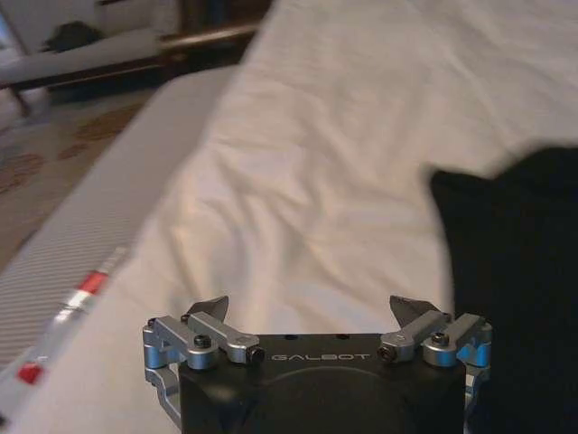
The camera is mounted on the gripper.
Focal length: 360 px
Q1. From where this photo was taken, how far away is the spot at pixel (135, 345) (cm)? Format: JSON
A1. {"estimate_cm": 25.3}

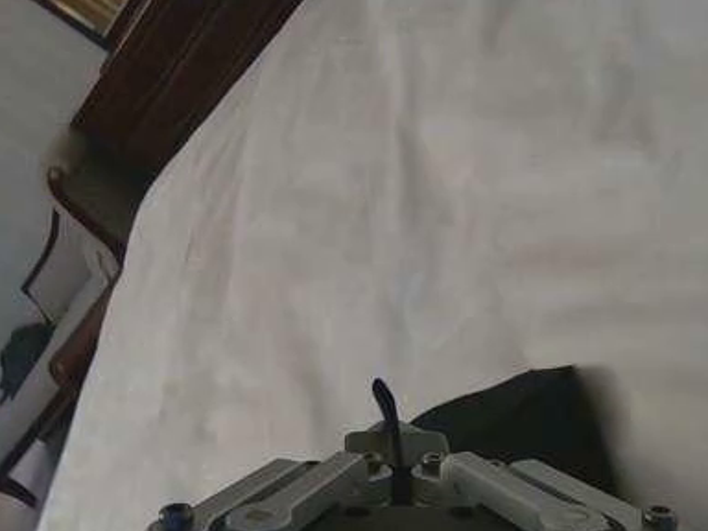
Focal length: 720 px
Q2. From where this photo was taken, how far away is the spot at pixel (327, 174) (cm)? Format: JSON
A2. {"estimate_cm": 70.9}

